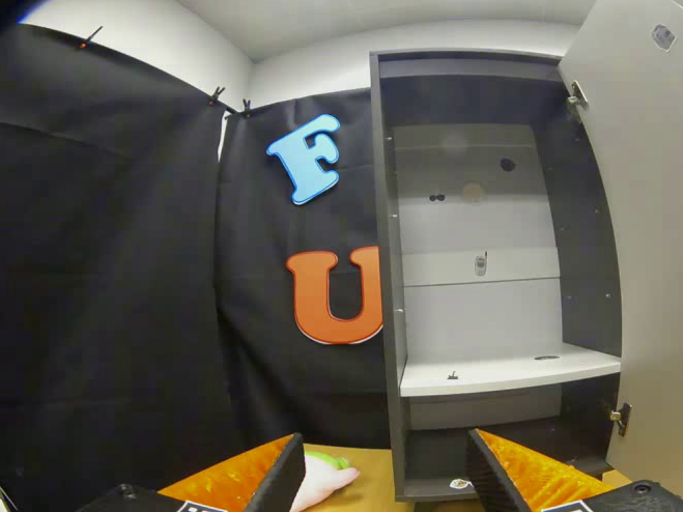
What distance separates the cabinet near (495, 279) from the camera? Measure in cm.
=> 63.8
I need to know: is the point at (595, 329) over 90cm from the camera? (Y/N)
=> N
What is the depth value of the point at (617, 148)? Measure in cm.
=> 32.7
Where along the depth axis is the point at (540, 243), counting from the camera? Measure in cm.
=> 62.6
